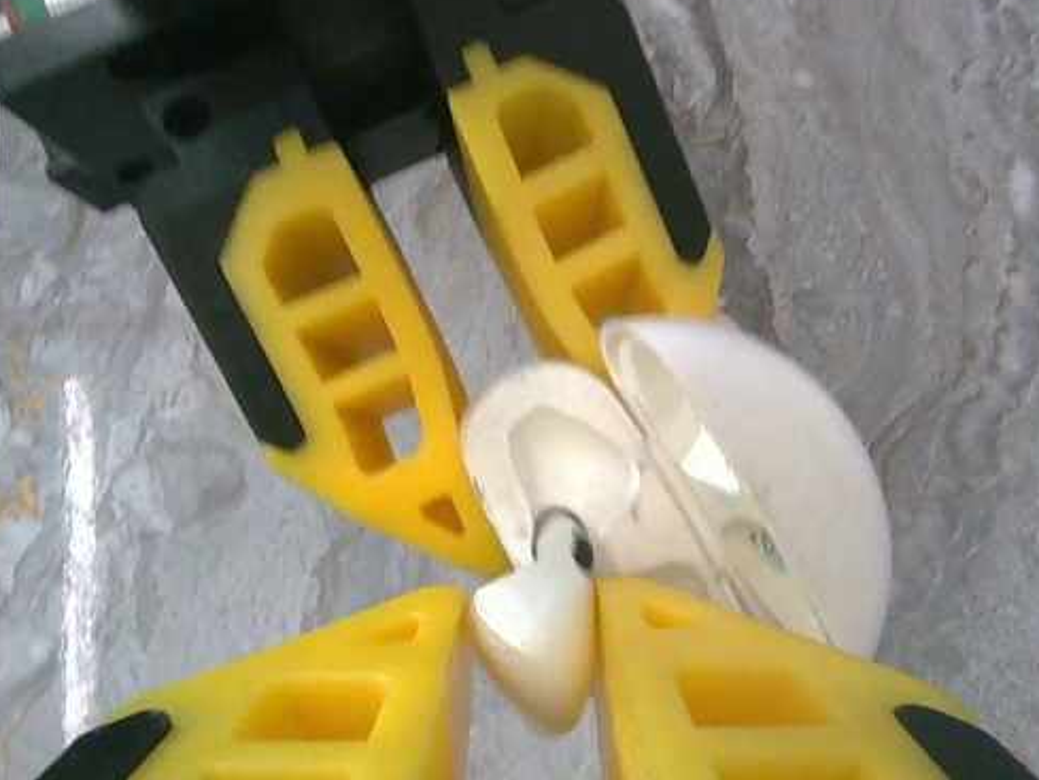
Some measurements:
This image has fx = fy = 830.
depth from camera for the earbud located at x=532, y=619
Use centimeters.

~8.2 centimeters

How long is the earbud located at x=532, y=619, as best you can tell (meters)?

~0.019 meters

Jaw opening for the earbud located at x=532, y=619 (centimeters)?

~1.2 centimeters

